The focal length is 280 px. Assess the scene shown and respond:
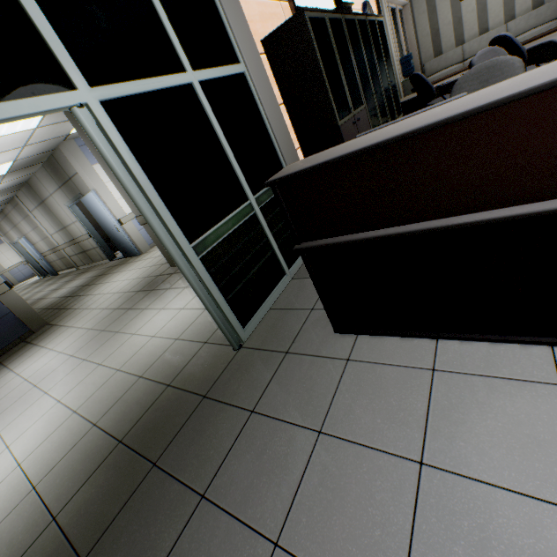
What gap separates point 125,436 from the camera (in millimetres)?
2145

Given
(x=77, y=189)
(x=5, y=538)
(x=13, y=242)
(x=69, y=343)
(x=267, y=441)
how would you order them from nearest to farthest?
(x=267, y=441) < (x=5, y=538) < (x=69, y=343) < (x=77, y=189) < (x=13, y=242)

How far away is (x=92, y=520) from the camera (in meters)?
1.67

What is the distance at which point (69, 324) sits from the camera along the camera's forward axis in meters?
5.39

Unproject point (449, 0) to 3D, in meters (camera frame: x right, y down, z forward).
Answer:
(5.62, -9.16, 9.26)

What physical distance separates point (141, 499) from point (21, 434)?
211 centimetres

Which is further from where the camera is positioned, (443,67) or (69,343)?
(443,67)

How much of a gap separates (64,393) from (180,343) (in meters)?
1.47

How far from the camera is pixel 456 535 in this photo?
3.28 ft

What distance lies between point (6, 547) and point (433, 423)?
8.71 ft

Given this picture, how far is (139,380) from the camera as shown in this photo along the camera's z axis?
2.72 m

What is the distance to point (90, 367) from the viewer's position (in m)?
3.43

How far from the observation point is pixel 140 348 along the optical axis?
3277 mm

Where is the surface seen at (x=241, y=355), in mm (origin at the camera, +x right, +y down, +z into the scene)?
(-307, 648, 2368)

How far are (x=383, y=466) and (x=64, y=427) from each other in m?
2.81

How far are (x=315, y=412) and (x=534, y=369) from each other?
43.4 inches

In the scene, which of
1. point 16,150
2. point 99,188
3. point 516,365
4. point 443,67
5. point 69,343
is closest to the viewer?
point 516,365

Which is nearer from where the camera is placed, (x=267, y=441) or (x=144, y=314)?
(x=267, y=441)

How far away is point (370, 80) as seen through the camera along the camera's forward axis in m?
4.04

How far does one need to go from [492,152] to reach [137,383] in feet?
10.0

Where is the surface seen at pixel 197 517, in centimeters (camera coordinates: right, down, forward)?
(-41, 121, 143)

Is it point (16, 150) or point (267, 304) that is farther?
point (16, 150)

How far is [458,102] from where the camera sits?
3.73 ft
